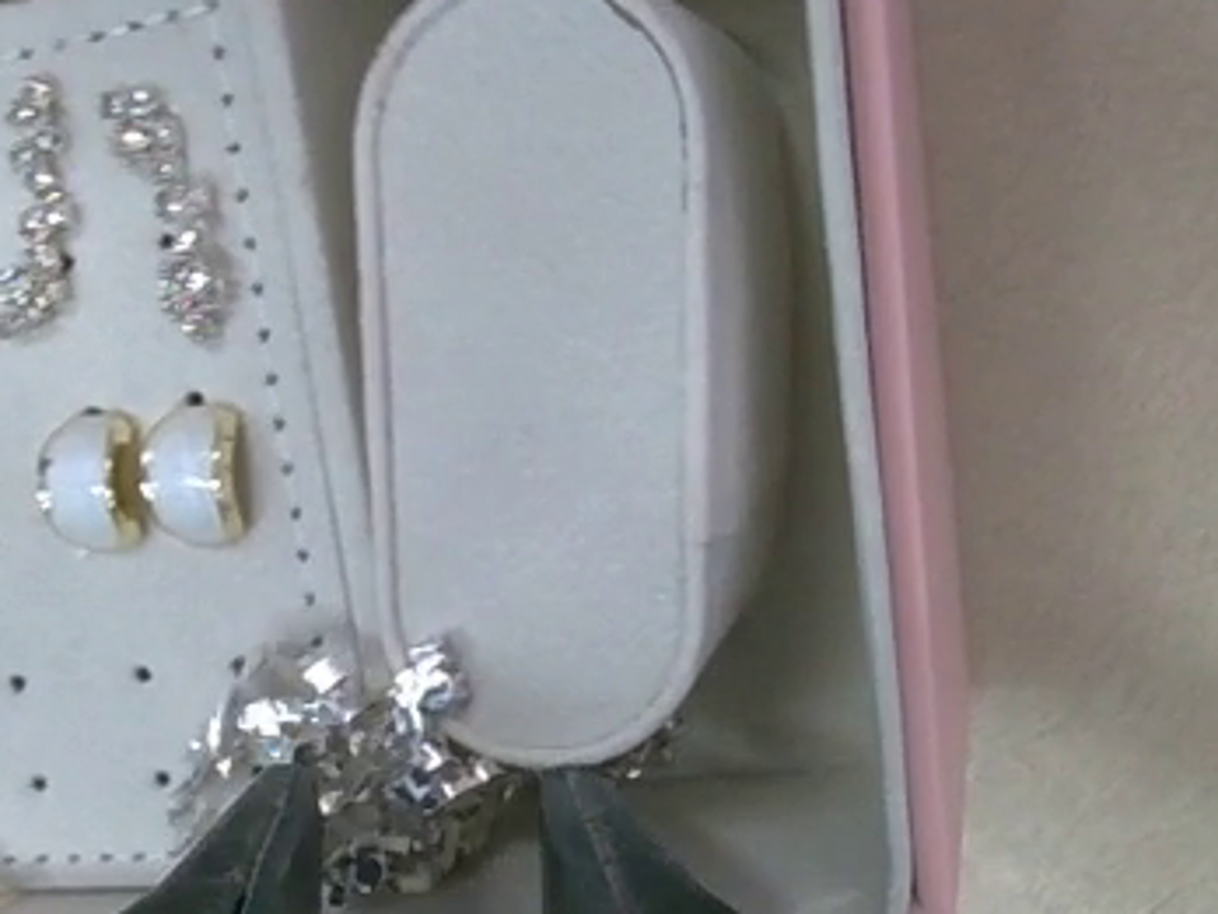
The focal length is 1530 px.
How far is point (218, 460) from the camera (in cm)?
15.3
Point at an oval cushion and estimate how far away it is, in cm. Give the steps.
Position in the image: (561, 351)
Endpoints: (364, 366), (784, 352)
Span in the image = sqrt((784 - 364)**2 + (366 - 352)**2) = 420 px
Real span ~ 3.8 cm
Distance = focal length * real span / span in the image = 1530 * 3.8 / 420 = 13.8 cm
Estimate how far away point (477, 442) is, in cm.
13.8
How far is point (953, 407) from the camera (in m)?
0.204
